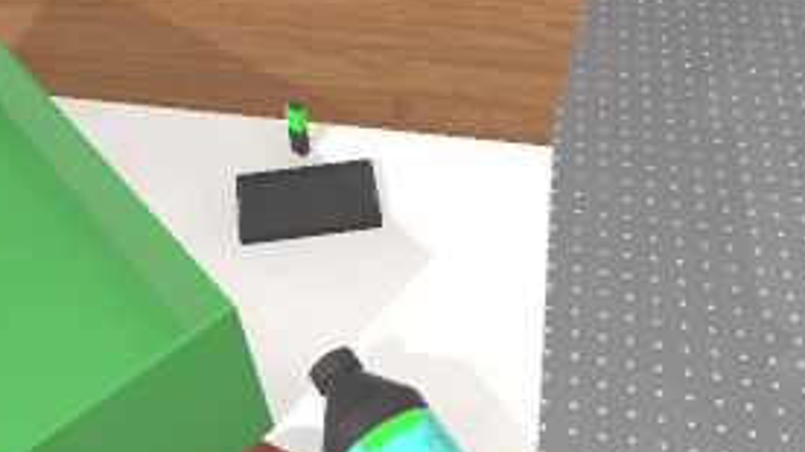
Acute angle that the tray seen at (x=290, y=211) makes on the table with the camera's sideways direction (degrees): 9
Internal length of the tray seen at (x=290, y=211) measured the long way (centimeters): 9.9
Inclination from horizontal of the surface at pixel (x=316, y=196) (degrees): 0
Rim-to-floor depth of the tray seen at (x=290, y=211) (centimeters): 0.8
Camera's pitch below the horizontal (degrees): 52
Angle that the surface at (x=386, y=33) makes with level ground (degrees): 90
